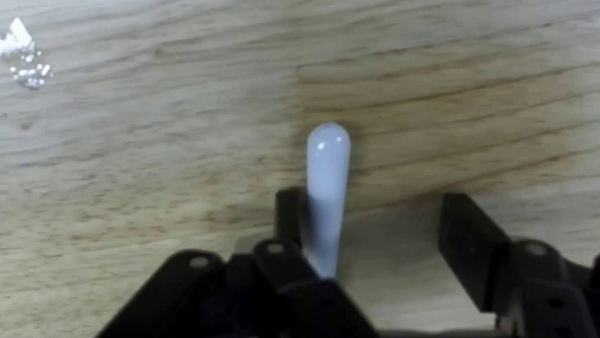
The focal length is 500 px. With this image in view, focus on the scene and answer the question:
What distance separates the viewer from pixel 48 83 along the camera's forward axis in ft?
0.518

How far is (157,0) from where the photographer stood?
5.94 inches

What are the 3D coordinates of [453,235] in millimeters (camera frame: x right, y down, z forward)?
(48, 21, 160)

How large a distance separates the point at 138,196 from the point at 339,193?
68mm

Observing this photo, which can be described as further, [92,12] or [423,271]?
[423,271]

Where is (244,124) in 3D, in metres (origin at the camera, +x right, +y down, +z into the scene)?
(-0.018, -0.015, 0.162)

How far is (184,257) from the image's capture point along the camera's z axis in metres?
0.117

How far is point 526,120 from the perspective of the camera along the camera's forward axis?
0.533 feet

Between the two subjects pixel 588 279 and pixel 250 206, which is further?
pixel 250 206

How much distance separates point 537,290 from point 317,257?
8.1cm

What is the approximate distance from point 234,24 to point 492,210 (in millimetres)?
105

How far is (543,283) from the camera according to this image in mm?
104

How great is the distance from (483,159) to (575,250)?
0.047 meters

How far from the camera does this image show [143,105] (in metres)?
0.160

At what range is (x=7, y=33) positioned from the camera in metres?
0.153

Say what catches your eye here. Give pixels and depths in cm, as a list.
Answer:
- spoon (328, 189): 16.2 cm

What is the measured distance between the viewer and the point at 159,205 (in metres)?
0.170

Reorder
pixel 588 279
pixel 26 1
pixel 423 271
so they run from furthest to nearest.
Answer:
pixel 423 271 → pixel 26 1 → pixel 588 279
